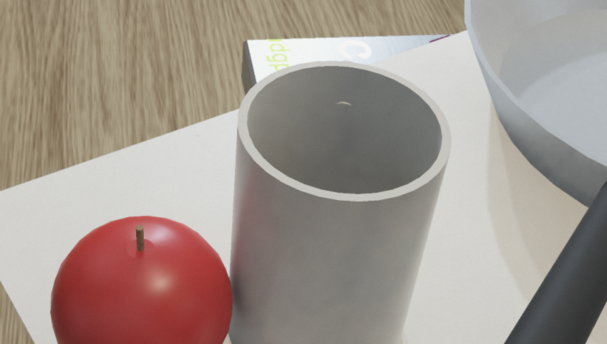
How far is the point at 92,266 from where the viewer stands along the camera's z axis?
306 mm

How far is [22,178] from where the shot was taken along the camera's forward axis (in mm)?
1476

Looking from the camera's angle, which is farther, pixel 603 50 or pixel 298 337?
pixel 603 50

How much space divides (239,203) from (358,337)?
6.3 centimetres

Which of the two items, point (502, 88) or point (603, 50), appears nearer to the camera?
point (502, 88)

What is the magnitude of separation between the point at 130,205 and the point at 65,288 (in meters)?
0.10

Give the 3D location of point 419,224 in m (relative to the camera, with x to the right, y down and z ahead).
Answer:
(0.037, 0.017, 0.296)

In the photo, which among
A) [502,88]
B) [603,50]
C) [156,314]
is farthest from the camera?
[603,50]

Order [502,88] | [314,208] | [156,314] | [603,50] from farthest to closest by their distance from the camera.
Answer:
[603,50]
[502,88]
[156,314]
[314,208]

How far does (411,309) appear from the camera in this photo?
376 millimetres

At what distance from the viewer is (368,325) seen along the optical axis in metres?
0.32

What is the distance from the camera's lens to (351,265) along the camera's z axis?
0.960 feet

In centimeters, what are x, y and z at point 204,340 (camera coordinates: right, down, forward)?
(-3.3, 5.6, 31.1)

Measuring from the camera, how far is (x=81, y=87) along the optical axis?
1654 mm

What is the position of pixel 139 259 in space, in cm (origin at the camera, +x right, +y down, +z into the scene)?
(-5.4, 2.9, 30.6)

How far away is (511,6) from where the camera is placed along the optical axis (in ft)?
1.68

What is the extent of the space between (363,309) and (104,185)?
0.15 meters

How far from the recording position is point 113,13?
1828mm

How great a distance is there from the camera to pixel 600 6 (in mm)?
547

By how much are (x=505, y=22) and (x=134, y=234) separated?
0.904ft

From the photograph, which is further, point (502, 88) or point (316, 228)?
point (502, 88)

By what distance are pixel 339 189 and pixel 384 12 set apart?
62.92 inches

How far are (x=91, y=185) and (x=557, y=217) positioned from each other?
0.21 metres
